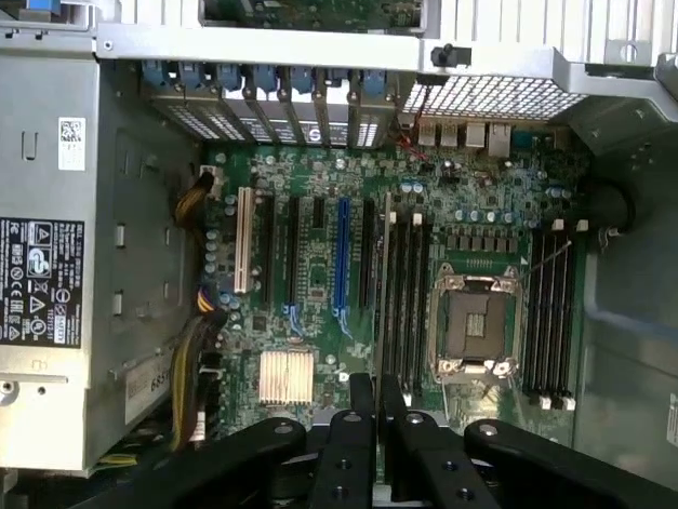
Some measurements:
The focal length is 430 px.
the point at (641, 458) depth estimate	0.29 m
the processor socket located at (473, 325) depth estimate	0.36 m
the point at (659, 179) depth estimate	0.28 m
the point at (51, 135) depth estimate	0.21 m
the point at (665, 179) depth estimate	0.28 m
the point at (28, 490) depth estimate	0.25 m
